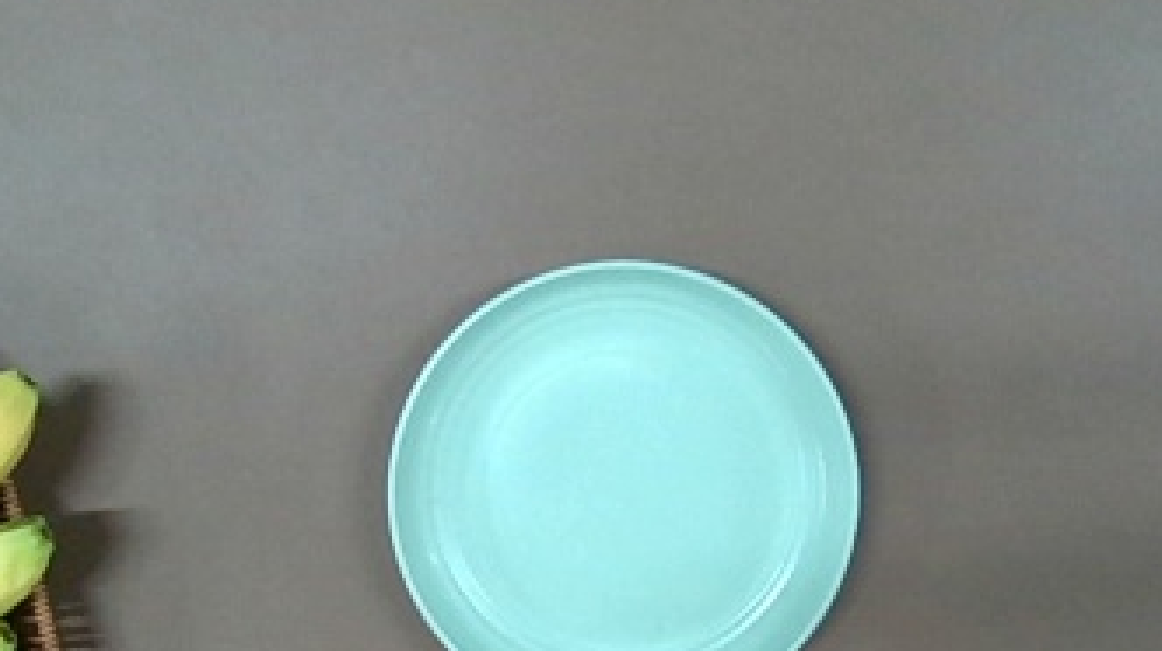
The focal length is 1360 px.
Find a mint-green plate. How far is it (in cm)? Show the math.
Position in the image: (624, 488)
Opposite edges: (390, 493), (859, 493)
Apparent size = 859 - 390 = 469 px
True size ≈ 19.8 cm
Distance = focal length * true size / apparent size = 1360 * 19.8 / 469 = 57.4 cm
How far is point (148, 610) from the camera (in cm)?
60.9
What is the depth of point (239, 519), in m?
0.601
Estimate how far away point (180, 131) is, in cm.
57.0
